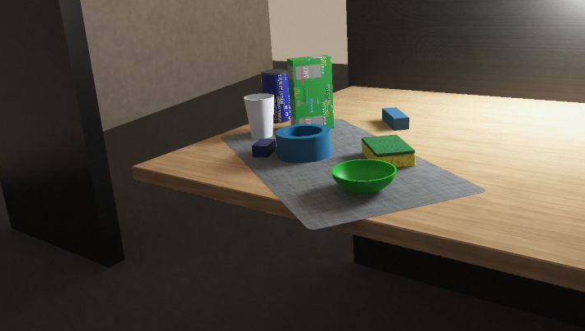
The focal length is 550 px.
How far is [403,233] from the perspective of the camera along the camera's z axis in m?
0.745

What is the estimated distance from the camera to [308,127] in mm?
1097

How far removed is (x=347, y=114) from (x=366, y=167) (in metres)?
0.456

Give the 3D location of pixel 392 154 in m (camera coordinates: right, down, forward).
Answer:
(0.176, -0.020, 0.959)

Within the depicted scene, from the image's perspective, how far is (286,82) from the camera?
4.281 ft

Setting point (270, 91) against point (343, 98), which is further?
point (343, 98)

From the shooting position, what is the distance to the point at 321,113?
1.229 metres

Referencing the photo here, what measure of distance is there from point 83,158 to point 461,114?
126.6 centimetres

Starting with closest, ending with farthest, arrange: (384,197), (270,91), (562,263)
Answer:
(562,263) < (384,197) < (270,91)

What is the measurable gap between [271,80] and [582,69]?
2.471ft

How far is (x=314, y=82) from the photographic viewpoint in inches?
47.30

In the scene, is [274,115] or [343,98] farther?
[343,98]

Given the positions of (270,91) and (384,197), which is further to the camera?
(270,91)

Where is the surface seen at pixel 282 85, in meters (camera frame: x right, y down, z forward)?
(-0.023, -0.190, 1.296)

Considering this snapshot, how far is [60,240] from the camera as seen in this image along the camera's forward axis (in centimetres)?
215.7

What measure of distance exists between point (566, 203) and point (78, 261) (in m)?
1.774

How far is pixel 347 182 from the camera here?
33.18 inches

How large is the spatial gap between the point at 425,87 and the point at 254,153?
69.7cm

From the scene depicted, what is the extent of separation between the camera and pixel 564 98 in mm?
1354

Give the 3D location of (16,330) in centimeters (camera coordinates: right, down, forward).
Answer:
(-82.7, 49.6, 167.0)

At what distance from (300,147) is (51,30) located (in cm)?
116.3

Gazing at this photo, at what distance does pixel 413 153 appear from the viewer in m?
0.964

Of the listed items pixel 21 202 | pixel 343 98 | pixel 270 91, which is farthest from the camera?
pixel 21 202
